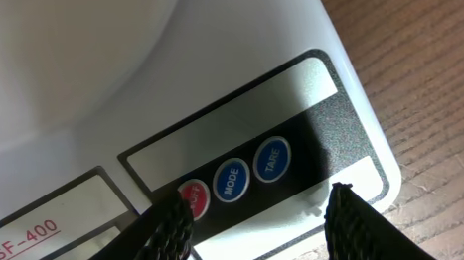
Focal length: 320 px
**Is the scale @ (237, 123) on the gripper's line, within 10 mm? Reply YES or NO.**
NO

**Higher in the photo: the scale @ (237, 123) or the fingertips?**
the scale @ (237, 123)

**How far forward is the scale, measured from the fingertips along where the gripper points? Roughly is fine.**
11 mm

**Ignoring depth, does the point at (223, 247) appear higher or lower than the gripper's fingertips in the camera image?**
lower

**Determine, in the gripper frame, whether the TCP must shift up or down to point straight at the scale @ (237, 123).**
up

